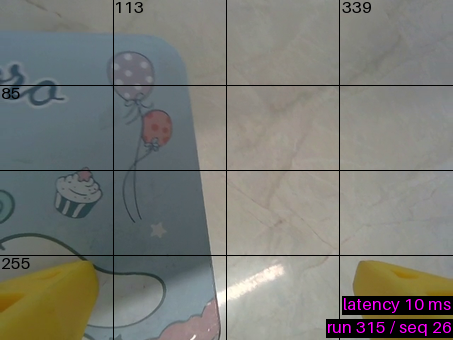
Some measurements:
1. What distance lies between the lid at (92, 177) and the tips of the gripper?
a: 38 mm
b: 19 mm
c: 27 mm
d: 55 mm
d
